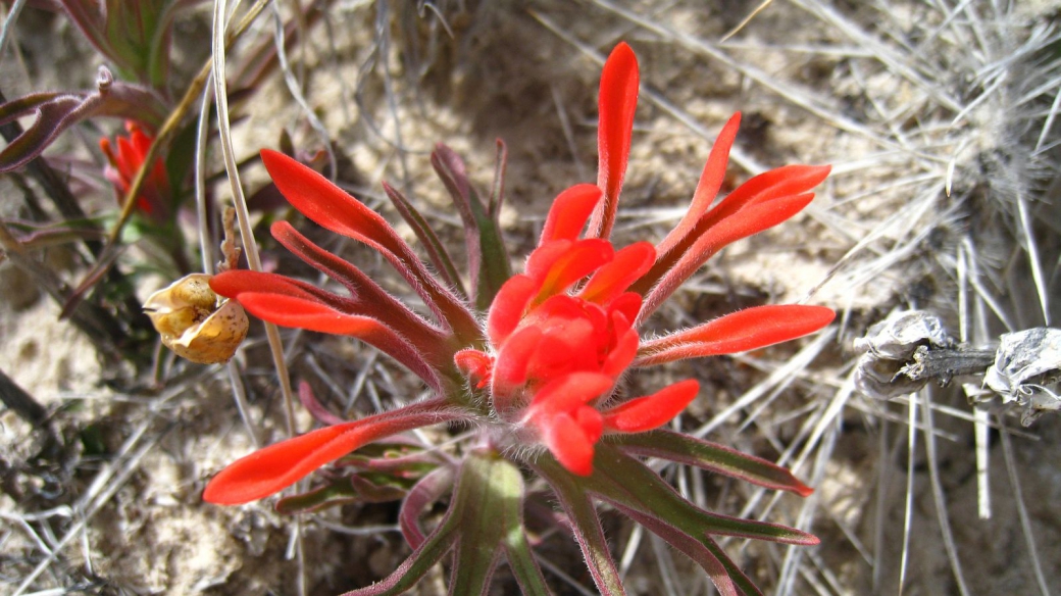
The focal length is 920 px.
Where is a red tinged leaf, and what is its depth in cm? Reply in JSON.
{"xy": [313, 453], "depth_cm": 9.9}
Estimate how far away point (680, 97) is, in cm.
17.9
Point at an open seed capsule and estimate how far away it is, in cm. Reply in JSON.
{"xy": [197, 320], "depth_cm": 12.5}
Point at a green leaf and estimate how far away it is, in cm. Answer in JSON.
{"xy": [671, 504], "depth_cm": 12.0}
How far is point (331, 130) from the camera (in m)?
0.183
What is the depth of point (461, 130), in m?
0.179
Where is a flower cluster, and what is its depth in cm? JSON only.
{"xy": [132, 165], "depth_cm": 14.8}
